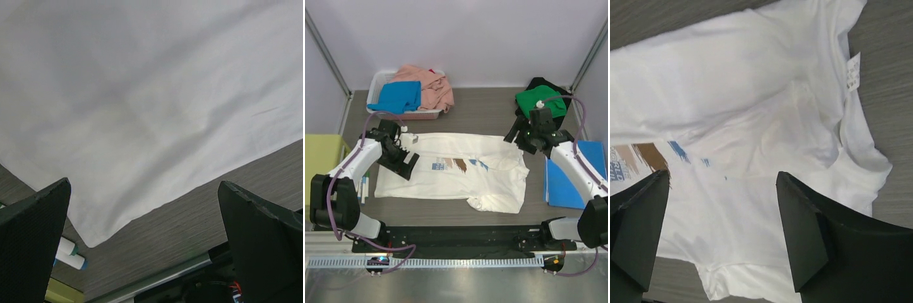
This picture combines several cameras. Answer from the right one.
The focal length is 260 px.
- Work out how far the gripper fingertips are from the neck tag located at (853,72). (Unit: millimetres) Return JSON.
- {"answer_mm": 162}
